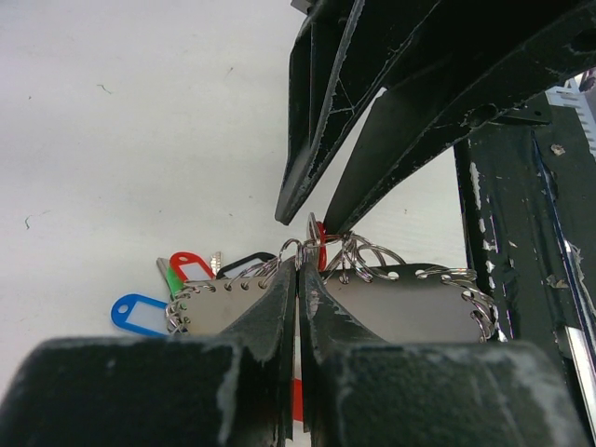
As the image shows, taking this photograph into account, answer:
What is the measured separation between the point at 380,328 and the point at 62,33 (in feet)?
1.30

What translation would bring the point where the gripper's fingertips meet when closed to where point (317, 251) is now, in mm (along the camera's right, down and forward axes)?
(8, -7, 1)

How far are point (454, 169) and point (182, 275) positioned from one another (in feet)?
0.75

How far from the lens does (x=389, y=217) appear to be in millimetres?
271

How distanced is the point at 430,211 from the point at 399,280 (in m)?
0.15

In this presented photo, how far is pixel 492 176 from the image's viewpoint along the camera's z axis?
29.7 centimetres

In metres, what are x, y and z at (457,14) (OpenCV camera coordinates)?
(0.048, -0.065, 0.112)

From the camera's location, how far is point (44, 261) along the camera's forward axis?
23.3 centimetres

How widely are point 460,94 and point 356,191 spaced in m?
0.05

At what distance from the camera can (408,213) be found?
0.900ft

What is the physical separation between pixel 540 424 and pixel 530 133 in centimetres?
36.0

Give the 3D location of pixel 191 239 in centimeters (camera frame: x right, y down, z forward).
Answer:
(-7.7, 1.2, 24.9)

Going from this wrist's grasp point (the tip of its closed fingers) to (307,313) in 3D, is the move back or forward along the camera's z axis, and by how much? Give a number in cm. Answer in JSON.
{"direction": "back", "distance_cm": 5.8}

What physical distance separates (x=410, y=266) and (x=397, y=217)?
0.14 meters

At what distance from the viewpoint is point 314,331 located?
0.259 feet

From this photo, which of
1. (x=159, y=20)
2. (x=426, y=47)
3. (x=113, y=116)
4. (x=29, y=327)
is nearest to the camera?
(x=426, y=47)

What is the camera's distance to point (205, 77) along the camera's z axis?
0.33 meters

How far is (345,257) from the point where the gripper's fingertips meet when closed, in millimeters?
20

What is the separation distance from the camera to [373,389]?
30 millimetres

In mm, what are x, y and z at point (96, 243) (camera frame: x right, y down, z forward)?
(-139, 14, 242)

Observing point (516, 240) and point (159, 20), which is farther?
point (159, 20)

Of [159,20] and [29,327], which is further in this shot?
[159,20]

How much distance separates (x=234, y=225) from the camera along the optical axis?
0.843ft

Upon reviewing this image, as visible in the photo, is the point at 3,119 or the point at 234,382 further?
the point at 3,119

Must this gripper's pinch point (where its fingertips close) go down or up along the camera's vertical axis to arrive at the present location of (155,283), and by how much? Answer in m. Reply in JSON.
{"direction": "down", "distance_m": 0.020}

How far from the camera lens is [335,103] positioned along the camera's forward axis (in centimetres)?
11.8

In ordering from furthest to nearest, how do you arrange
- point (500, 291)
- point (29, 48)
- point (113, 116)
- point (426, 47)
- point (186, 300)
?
point (29, 48), point (113, 116), point (500, 291), point (186, 300), point (426, 47)
